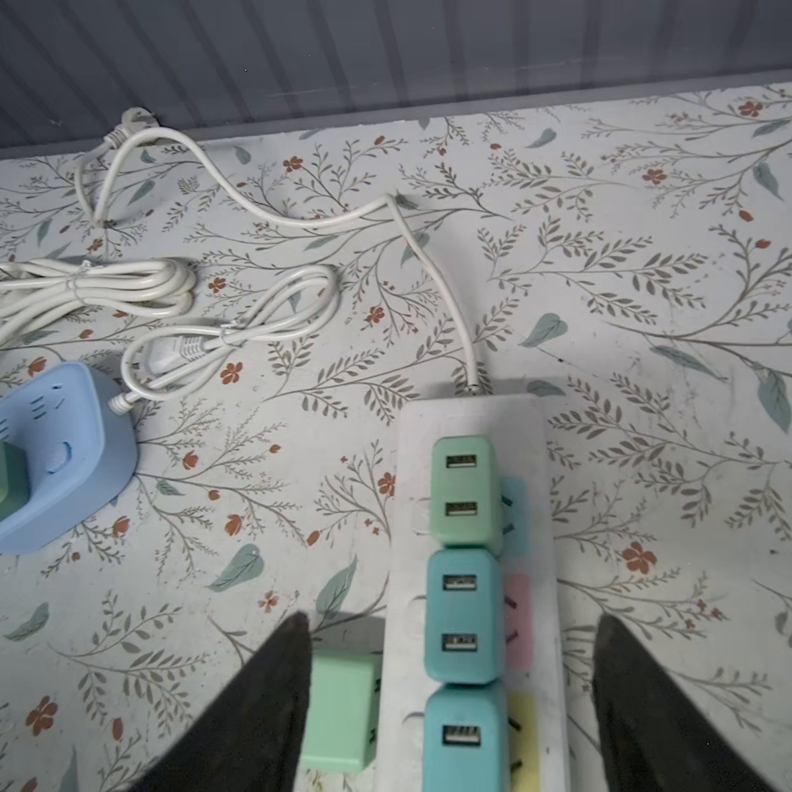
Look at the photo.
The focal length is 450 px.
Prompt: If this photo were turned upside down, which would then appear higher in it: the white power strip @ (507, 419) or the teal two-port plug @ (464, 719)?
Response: the teal two-port plug

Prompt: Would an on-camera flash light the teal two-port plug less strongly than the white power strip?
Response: no

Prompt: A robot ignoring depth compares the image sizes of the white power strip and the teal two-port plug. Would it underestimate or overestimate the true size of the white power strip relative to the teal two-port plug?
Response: underestimate

